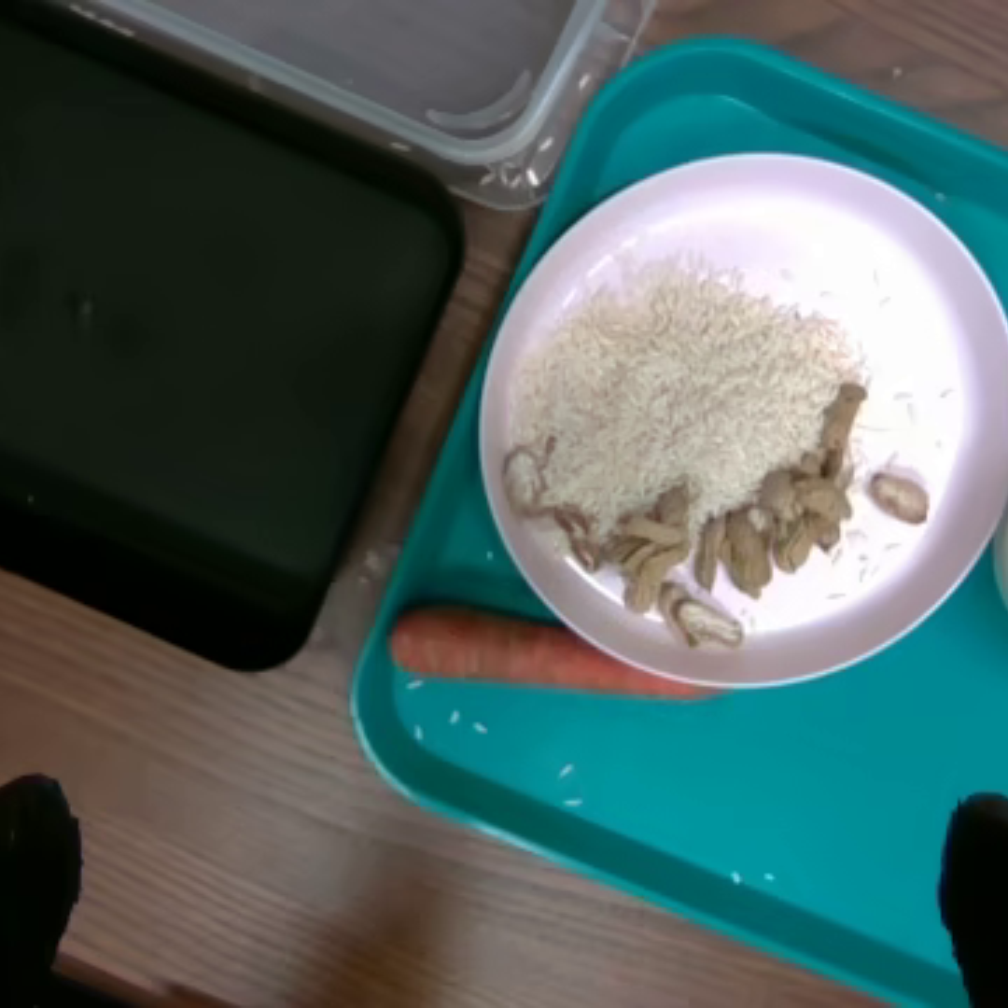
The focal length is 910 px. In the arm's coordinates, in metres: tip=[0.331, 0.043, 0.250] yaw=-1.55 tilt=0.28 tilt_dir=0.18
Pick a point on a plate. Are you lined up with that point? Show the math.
Plate: pixel (785, 222)
Spot straight below the gripper: (542, 483)
Gap right in the picture: about 0.081 m
Gap up in the picture: about 0.093 m
Picture right, in the arm's axes = (cos(yaw), sin(yaw)) = (cos(-1.55), sin(-1.55)) = (0.021, -1.000)
Picture up, in the arm's axes = (-sin(yaw), cos(yaw)) = (1.000, 0.021)
Move = gap right * picture right + gap up * picture up = 0.081 * (0.021, -1.000) + 0.093 * (1.000, 0.021) = (0.095, -0.079) m
Goal = tip + move = (0.331, 0.043) + (0.095, -0.079) = (0.426, -0.036) m
Length of the move = sqrt(0.095^2 + (-0.079)^2) = 0.124 m
Lined up (within 0.02 m)? 0.124 >= 0.02, so no
